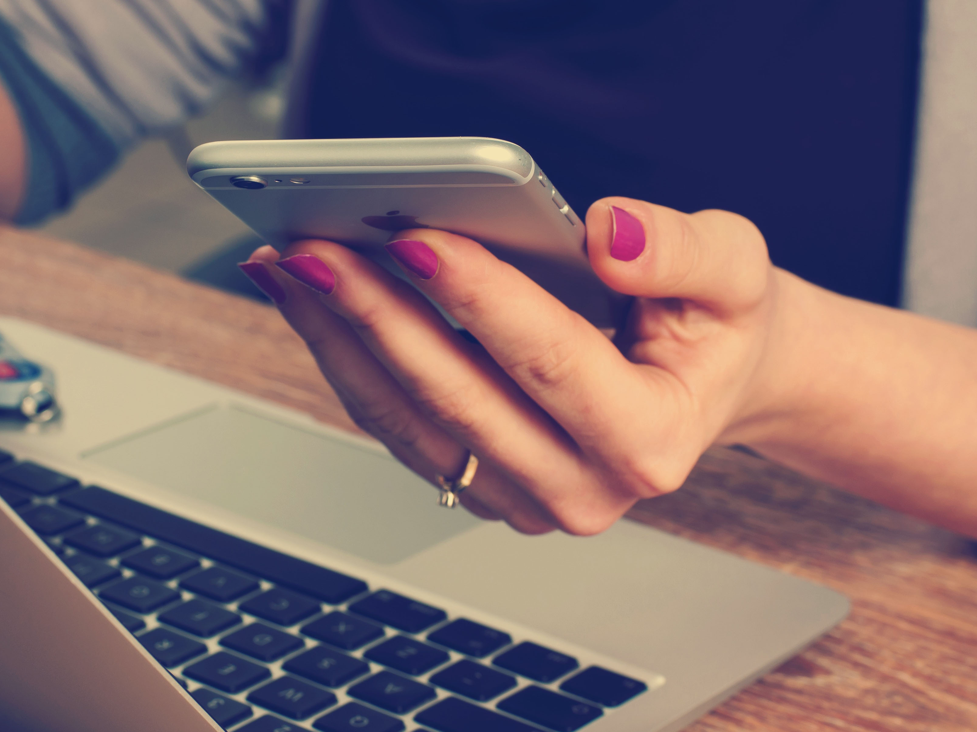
Question: Which is more close to camera, the silver smartphone at (410, 200) or the black keyboard key at (217, 546)?
Answer: The nearer one is the silver smartphone.

